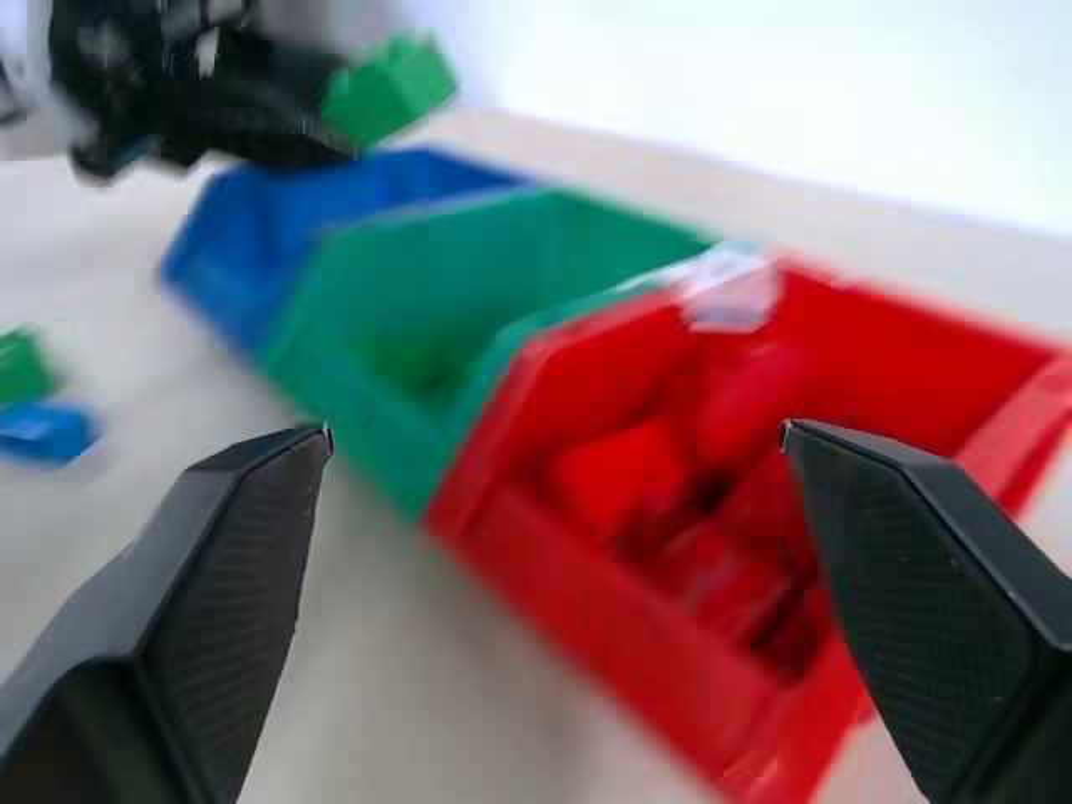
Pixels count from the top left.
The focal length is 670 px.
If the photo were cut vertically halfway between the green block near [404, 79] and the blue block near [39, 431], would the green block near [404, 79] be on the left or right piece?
Right.
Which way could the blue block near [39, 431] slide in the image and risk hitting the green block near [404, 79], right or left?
Right.
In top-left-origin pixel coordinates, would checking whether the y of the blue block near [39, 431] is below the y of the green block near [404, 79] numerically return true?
No.
